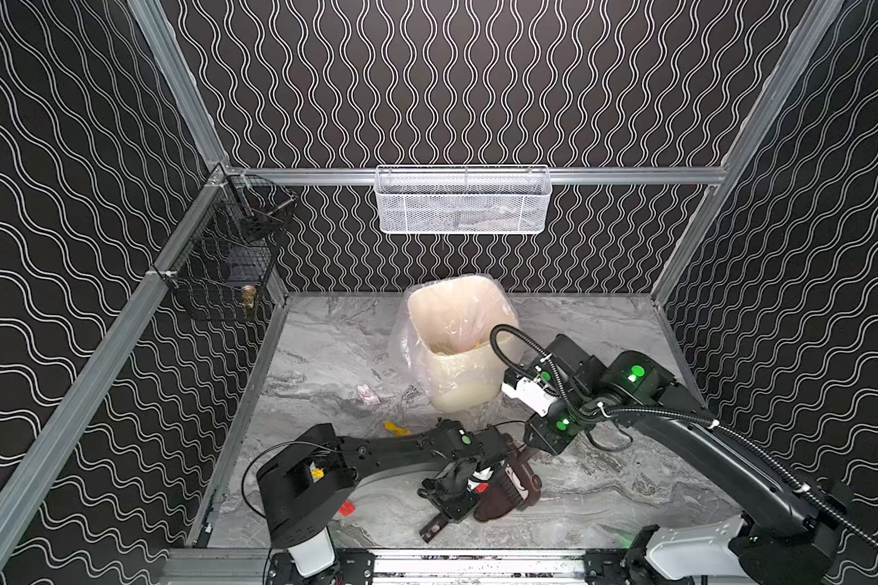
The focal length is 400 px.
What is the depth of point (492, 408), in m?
0.984
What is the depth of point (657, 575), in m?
0.642
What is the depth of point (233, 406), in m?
1.019
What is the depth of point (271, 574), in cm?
75.4
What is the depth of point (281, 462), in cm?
48.2
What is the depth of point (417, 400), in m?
1.002
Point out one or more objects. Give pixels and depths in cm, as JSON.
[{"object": "small brass bell", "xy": [248, 291], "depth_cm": 83.1}, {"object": "pink white scrap near bin", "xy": [368, 396], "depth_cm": 99.7}]
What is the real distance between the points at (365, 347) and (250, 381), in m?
0.328
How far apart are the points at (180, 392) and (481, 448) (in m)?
0.625
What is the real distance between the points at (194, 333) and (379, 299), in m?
0.505
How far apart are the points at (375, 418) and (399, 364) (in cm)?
21.1
